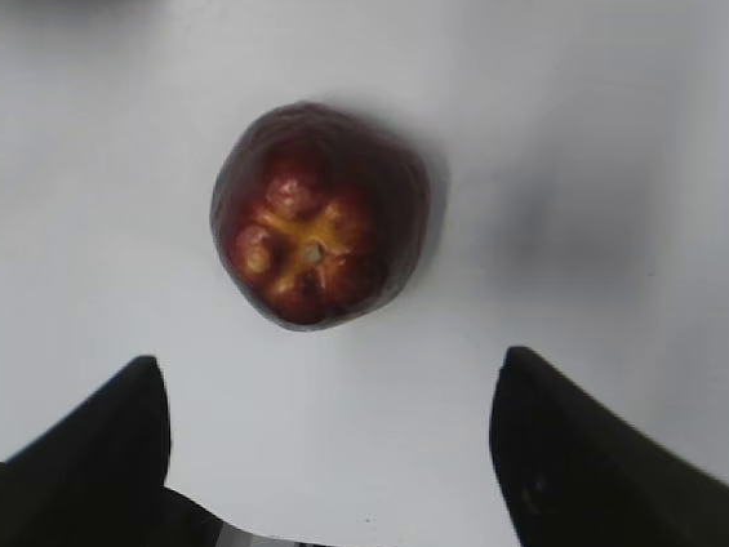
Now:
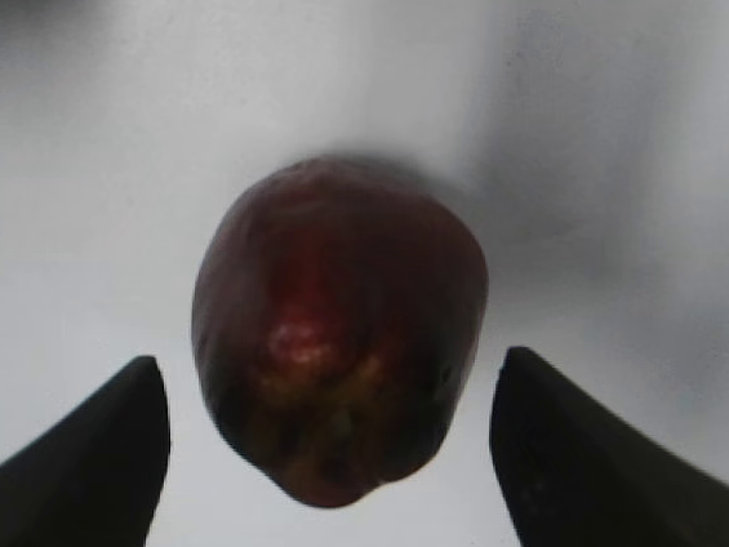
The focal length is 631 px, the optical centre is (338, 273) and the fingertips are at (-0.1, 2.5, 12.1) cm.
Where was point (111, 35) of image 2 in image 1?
[167, 11]
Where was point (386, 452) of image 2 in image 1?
[342, 279]
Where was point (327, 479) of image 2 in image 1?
[300, 295]
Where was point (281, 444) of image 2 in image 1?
[270, 265]
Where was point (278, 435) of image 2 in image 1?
[268, 258]
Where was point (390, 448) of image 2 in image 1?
[345, 276]
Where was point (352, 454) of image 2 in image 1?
[320, 278]
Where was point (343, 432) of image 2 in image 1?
[314, 261]
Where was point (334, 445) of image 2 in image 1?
[307, 269]
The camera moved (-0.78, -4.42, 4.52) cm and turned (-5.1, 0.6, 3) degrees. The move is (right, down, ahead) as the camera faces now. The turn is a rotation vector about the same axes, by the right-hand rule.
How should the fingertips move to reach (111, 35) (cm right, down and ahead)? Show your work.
Same point in image 1: (167, 11)
Lens distortion: small
Corrected for the turn = (167, 11) rotated by (5.1, -0.6, -3) degrees = (137, -48)
Disparity in y = -48 - 35 = -83 px
Pixels from centre = -48 - 273 = -321 px
Depth = (focal length × move down - pixels from centre × move ahead) / disparity = (631 × (-4.42) - (-321) × 4.52) / (-83) = (-2789.02 - (-1450.92)) / (-83) = -1338.1 / (-83) = 16.1 cm
Right of the camera = (x - centre x) × depth / focal length = (111 - 338) × 16.1 / 631 = -5.8 cm
Down from the camera = (y - centre y) × depth / focal length = (35 - 273) × 16.1 / 631 = -6.1 cm
From the fingertips = (right, down, depth) - fingertips = (-5.8, -6.1, 16.1) - (-0.1, 2.5, 12.1) = (-5.7, -8.6, 4.0) cm
Is that point where the fingertips would close? no
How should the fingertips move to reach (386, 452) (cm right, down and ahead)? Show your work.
Same point in image 1: (342, 279)
Lens distortion: small
Corrected for the turn = (342, 279) rotated by (5.1, -0.6, -3) degrees = (334, 223)
Disparity in y = 223 - 452 = -229 px
Pixels from centre = 223 - 273 = -50 px
Depth = (focal length × move down - pixels from centre × move ahead) / disparity = (631 × (-4.42) - (-50) × 4.52) / (-229) = (-2789.02 - (-226)) / (-229) = -2563.02 / (-229) = 11.2 cm
Right of the camera = (x - centre x) × depth / focal length = (386 - 338) × 11.2 / 631 = 0.9 cm
Down from the camera = (y - centre y) × depth / focal length = (452 - 273) × 11.2 / 631 = 3.2 cm
From the fingertips = (right, down, depth) - fingertips = (0.9, 3.2, 11.2) - (-0.1, 2.5, 12.1) = (1.0, 0.7, -0.9) cm
Is that point where the fingertips would close? yes
